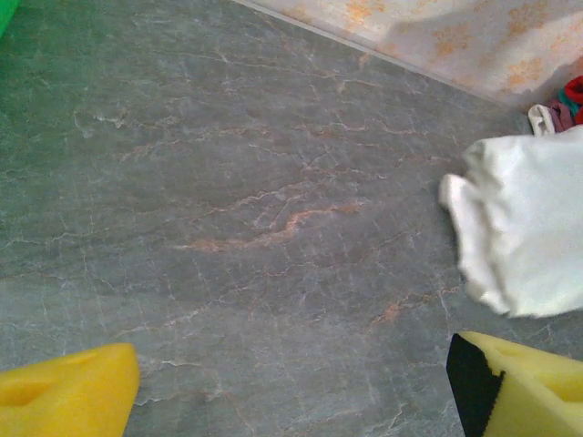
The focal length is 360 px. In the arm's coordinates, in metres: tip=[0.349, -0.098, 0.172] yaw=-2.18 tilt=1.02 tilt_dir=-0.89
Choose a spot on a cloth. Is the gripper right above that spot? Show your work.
Cloth: pixel (515, 207)
Spot straight below the gripper: (189, 391)
Error right in the picture ≈ 0.290 m
Error up in the picture ≈ 0.170 m
Picture right, in the arm's axes = (cos(yaw), sin(yaw)) = (cos(-2.18), sin(-2.18)) = (-0.572, -0.820)
Picture up, in the arm's axes = (-sin(yaw), cos(yaw)) = (0.820, -0.572)
Move = error right * picture right + error up * picture up = 0.290 * (-0.572, -0.820) + 0.170 * (0.820, -0.572) = (-0.026, -0.335) m
Goal = tip + move = (0.349, -0.098) + (-0.026, -0.335) = (0.323, -0.433) m
Distance to move = sqrt((-0.026)^2 + (-0.335)^2) = 0.336 m
Lined up (within 0.02 m)? 0.336 >= 0.02, so no
